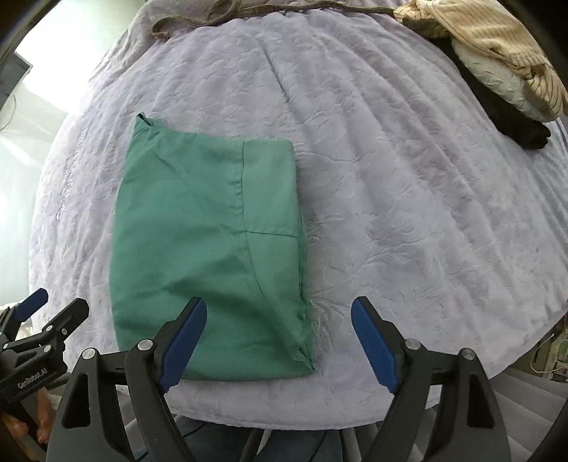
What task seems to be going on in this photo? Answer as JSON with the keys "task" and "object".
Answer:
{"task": "folding laundry", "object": "green garment"}
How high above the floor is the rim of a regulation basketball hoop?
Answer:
The rim is 10 feet, or about 3.05 metres, above the floor.
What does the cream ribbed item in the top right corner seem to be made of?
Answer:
It seems to be made of knitted yarn.
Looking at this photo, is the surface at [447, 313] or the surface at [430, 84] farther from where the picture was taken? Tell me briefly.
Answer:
It's the surface at [430, 84].
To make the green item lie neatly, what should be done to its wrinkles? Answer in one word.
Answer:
Smooth
